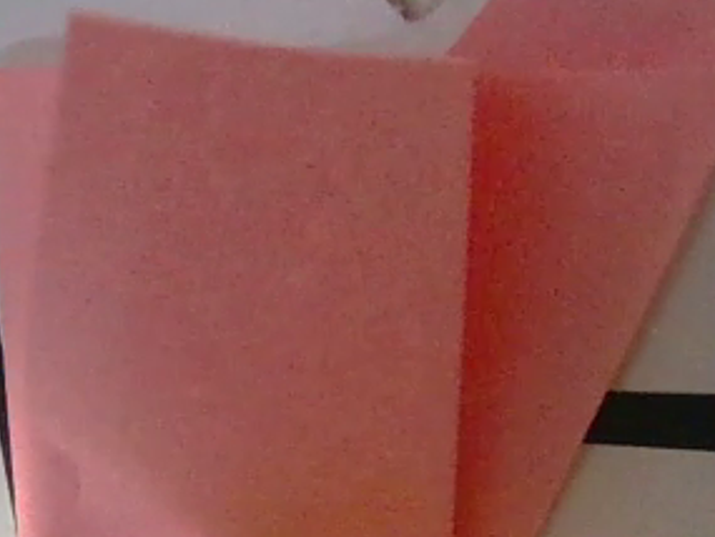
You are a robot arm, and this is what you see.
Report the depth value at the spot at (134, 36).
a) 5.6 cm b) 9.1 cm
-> b
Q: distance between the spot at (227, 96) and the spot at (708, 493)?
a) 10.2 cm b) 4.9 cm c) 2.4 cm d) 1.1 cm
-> b
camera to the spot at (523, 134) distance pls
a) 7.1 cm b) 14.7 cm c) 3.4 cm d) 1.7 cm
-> a
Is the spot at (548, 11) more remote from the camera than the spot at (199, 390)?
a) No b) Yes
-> a
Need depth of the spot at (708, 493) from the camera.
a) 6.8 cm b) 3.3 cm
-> a
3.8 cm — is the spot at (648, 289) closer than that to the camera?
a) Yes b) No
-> b
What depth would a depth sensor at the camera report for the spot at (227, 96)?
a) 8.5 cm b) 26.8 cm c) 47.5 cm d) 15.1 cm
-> a
